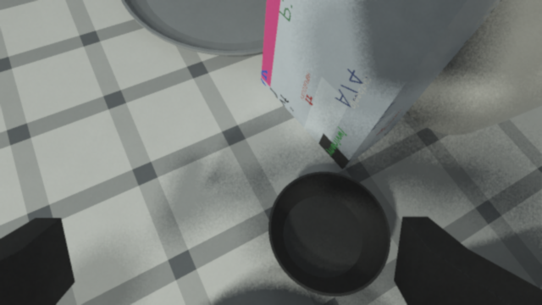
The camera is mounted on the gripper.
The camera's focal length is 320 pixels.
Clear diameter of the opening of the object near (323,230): 2.0 in
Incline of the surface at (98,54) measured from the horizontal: 0 deg
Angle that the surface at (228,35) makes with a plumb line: 90 deg
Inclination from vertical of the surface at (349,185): 23 deg
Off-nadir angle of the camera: 25 deg
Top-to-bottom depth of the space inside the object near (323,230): 0.5 in
